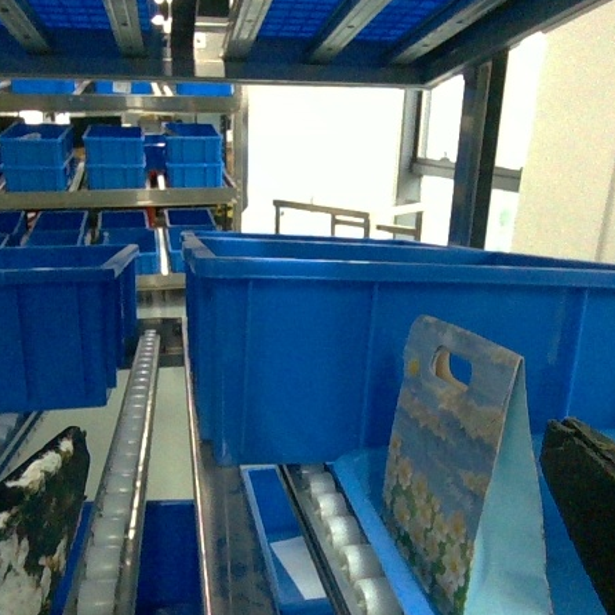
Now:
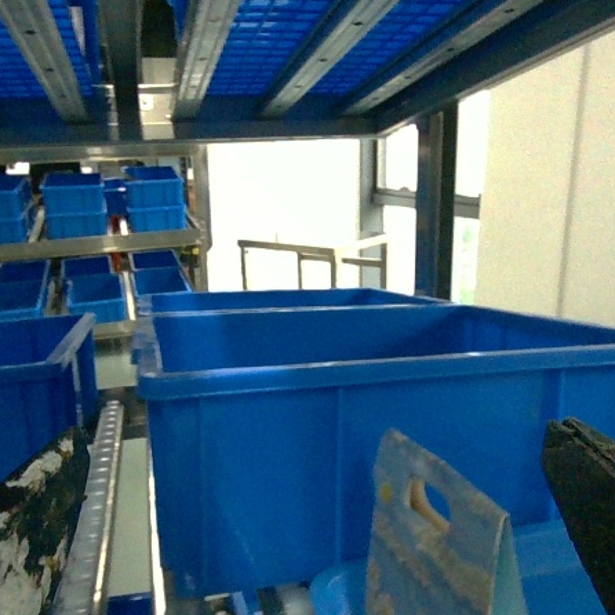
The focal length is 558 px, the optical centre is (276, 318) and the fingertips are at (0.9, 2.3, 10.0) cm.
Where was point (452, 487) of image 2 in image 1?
[476, 349]
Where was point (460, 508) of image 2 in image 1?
[480, 363]
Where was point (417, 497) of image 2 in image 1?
[441, 369]
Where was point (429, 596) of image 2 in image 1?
[446, 446]
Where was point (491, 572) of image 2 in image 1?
[504, 407]
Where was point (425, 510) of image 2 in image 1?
[448, 378]
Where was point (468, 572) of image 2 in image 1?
[483, 414]
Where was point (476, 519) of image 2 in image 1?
[494, 367]
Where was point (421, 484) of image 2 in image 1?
[446, 357]
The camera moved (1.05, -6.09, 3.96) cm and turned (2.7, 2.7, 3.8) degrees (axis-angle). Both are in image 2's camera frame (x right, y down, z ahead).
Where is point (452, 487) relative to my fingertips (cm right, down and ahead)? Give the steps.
Match in image 1: (476, 349)
Lens distortion: small
Corrected for the turn = (476, 349) rotated by (-2.7, -2.7, -3.8) degrees = (450, 362)
Parallax in y = 362 − 487 = -125 px
Pixels from centre = 362 − 318 = 44 px
Depth = (focal length × move down − pixels from centre × move ahead) / parallax = (558 × (-6.09) − 44 × 3.96) / (-125) = (-3398.22 − 174.24) / (-125) = -3572.46 / (-125) = 28.6 cm
Right of the camera = (x − centre x) × depth / focal length = (452 − 276) × 28.6 / 558 = 9.0 cm
Down from the camera = (y − centre y) × depth / focal length = (487 − 318) × 28.6 / 558 = 8.7 cm
Offset = (right, down, depth) − fingertips = (9.0, 8.7, 28.6) − (0.9, 2.3, 10.0) = (8.1, 6.4, 18.6) cm
Would the fingertips close on that exact spot? no
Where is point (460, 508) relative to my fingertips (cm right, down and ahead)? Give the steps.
Match in image 1: (480, 363)
Lens distortion: small
Corrected for the turn = (480, 363) rotated by (-2.7, -2.7, -3.8) degrees = (455, 376)
Parallax in y = 376 − 508 = -132 px
Pixels from centre = 376 − 318 = 58 px
Depth = (focal length × move down − pixels from centre × move ahead) / parallax = (558 × (-6.09) − 58 × 3.96) / (-132) = (-3398.22 − 229.68) / (-132) = -3627.9 / (-132) = 27.5 cm
Right of the camera = (x − centre x) × depth / focal length = (460 − 276) × 27.5 / 558 = 9.1 cm
Down from the camera = (y − centre y) × depth / focal length = (508 − 318) × 27.5 / 558 = 9.4 cm
Offset = (right, down, depth) − fingertips = (9.1, 9.4, 27.5) − (0.9, 2.3, 10.0) = (8.2, 7.1, 17.5) cm
Would the fingertips close on that exact spot? no
